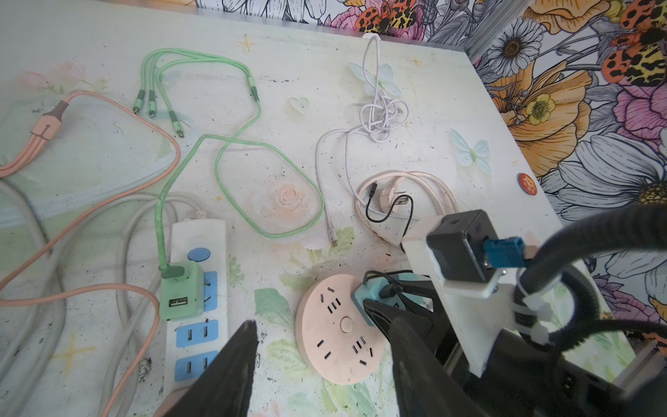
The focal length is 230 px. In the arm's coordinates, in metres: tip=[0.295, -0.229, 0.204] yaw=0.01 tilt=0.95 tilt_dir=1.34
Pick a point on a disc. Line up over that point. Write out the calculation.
Disc: at (335, 361)
Going straight down, the gripper lands at: (269, 326)
Error right in the picture ≈ 0.066 m
Error up in the picture ≈ -0.032 m
Picture right, in the arm's axes = (cos(yaw), sin(yaw)) = (cos(0.01), sin(0.01)) = (1.000, 0.010)
Picture up, in the arm's axes = (-sin(yaw), cos(yaw)) = (-0.010, 1.000)
Move = error right * picture right + error up * picture up = 0.066 * (1.000, 0.010) + (-0.032) * (-0.010, 1.000) = (0.066, -0.031) m
Target = tip + move = (0.295, -0.229) + (0.066, -0.031) = (0.361, -0.260) m
Distance to move = sqrt(0.066^2 + (-0.031)^2) = 0.073 m
Lined up already (within 0.02 m)? 0.073 >= 0.02, so no
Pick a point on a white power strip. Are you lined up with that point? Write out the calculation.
White power strip: at (196, 234)
Going straight down, the gripper lands at: (269, 326)
Error right in the picture ≈ -0.083 m
Error up in the picture ≈ 0.080 m
Picture right, in the arm's axes = (cos(yaw), sin(yaw)) = (cos(0.01), sin(0.01)) = (1.000, 0.010)
Picture up, in the arm's axes = (-sin(yaw), cos(yaw)) = (-0.010, 1.000)
Move = error right * picture right + error up * picture up = -0.083 * (1.000, 0.010) + 0.080 * (-0.010, 1.000) = (-0.084, 0.079) m
Target = tip + move = (0.295, -0.229) + (-0.084, 0.079) = (0.211, -0.150) m
Distance to move = sqrt((-0.084)^2 + 0.079^2) = 0.115 m
Lined up (within 0.02 m)? 0.115 >= 0.02, so no
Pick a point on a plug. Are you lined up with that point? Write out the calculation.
Plug: at (372, 289)
Going straight down, the gripper lands at: (269, 326)
Error right in the picture ≈ 0.090 m
Error up in the picture ≈ 0.030 m
Picture right, in the arm's axes = (cos(yaw), sin(yaw)) = (cos(0.01), sin(0.01)) = (1.000, 0.010)
Picture up, in the arm's axes = (-sin(yaw), cos(yaw)) = (-0.010, 1.000)
Move = error right * picture right + error up * picture up = 0.090 * (1.000, 0.010) + 0.030 * (-0.010, 1.000) = (0.090, 0.031) m
Target = tip + move = (0.295, -0.229) + (0.090, 0.031) = (0.385, -0.198) m
Distance to move = sqrt(0.090^2 + 0.031^2) = 0.095 m
Lined up (within 0.02 m)? 0.095 >= 0.02, so no
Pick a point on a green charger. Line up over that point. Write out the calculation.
Green charger: at (181, 289)
Going straight down, the gripper lands at: (269, 326)
Error right in the picture ≈ -0.078 m
Error up in the picture ≈ 0.026 m
Picture right, in the arm's axes = (cos(yaw), sin(yaw)) = (cos(0.01), sin(0.01)) = (1.000, 0.010)
Picture up, in the arm's axes = (-sin(yaw), cos(yaw)) = (-0.010, 1.000)
Move = error right * picture right + error up * picture up = -0.078 * (1.000, 0.010) + 0.026 * (-0.010, 1.000) = (-0.078, 0.025) m
Target = tip + move = (0.295, -0.229) + (-0.078, 0.025) = (0.217, -0.204) m
Distance to move = sqrt((-0.078)^2 + 0.025^2) = 0.082 m
Lined up already (within 0.02 m)? 0.082 >= 0.02, so no
